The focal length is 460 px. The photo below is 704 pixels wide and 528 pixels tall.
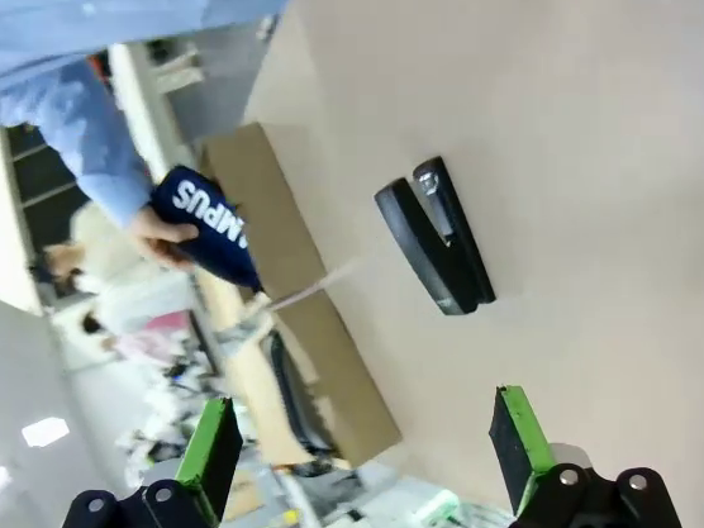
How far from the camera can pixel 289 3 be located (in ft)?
1.399

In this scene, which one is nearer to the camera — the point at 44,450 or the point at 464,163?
the point at 464,163

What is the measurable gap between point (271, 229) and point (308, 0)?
294 millimetres

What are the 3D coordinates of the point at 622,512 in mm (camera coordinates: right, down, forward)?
(61, 54, 80)

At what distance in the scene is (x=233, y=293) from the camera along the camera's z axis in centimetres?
75.9

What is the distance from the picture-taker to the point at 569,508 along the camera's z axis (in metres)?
0.082

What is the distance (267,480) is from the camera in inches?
120.09

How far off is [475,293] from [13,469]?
3.683 meters

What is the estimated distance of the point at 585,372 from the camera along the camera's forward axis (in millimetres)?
288

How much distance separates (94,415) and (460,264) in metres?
5.842

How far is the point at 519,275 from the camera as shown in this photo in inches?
12.42

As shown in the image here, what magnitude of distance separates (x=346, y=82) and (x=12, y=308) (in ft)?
16.815

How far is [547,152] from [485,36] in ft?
0.267

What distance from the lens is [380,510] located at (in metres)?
0.797

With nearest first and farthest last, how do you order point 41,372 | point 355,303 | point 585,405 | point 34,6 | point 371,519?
point 585,405
point 34,6
point 355,303
point 371,519
point 41,372

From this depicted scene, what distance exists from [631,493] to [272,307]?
1.769 ft

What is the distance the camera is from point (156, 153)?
1710mm

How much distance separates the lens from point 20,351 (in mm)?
3787

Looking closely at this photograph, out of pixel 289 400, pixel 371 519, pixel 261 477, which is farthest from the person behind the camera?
pixel 261 477

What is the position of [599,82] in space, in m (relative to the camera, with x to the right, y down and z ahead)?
(0.129, -0.095, 0.205)

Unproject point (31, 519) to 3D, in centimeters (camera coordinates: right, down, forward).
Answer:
(-226.7, 178.4, 233.6)

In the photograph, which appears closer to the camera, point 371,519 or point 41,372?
point 371,519

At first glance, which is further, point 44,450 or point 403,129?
point 44,450
